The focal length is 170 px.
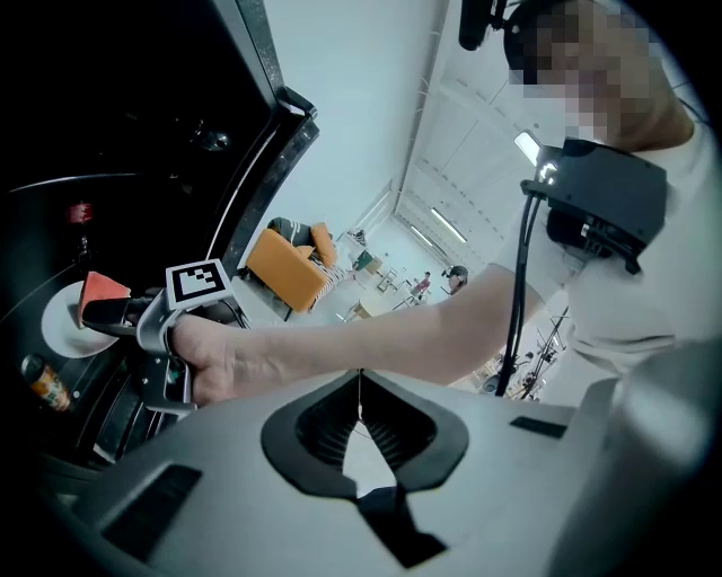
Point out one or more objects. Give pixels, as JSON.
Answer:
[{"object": "plate", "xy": [63, 328]}]

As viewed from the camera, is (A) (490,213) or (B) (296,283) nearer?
(B) (296,283)

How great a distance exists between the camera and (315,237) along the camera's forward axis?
180.8 cm

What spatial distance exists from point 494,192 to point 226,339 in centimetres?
298.9

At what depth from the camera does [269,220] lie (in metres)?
1.204

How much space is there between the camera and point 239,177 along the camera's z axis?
0.186 meters

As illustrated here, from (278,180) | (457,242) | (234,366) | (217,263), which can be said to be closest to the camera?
(234,366)

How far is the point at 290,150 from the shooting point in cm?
18.7

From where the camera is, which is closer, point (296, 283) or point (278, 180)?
point (278, 180)

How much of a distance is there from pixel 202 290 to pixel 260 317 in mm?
1284

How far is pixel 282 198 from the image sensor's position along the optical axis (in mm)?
1154

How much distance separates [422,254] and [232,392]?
3.909 meters

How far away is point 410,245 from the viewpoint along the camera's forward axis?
364.7 centimetres

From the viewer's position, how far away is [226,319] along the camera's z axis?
15.4 cm

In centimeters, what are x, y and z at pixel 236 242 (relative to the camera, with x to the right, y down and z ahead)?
(-19.1, -7.0, 22.5)

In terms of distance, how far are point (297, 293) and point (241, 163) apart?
115.3 centimetres

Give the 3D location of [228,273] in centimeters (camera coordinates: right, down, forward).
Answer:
(-22.4, -2.5, 24.8)

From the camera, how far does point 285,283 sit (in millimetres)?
1265
